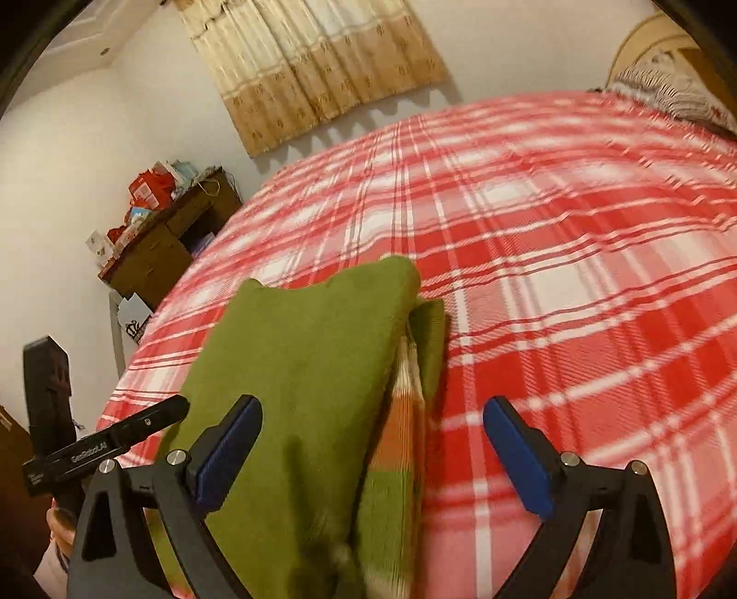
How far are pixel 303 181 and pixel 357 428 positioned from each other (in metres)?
0.728

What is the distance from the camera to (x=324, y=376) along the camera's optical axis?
0.143m

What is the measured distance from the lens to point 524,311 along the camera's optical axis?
0.168m

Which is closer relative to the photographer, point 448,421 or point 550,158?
point 448,421

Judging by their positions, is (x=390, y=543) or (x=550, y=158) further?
(x=550, y=158)

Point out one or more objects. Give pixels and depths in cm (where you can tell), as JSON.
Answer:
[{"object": "brown desk", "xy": [161, 249], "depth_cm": 126.0}, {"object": "garment", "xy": [300, 369]}]

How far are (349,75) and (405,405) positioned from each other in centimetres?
191.0

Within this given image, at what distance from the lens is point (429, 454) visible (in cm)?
13.4

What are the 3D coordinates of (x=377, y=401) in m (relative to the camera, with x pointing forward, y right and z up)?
(0.127, 0.003, -0.040)

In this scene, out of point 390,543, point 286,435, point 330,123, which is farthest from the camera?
point 330,123

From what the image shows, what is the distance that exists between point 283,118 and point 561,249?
196.4 centimetres

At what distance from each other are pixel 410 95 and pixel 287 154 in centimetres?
96.1

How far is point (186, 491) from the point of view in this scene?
0.053 m

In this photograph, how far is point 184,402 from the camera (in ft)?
0.543

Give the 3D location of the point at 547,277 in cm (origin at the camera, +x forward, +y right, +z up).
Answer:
(17.6, 13.0, 2.9)

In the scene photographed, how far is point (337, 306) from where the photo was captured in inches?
6.98

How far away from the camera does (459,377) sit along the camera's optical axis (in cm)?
15.9

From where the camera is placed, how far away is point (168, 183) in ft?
5.121
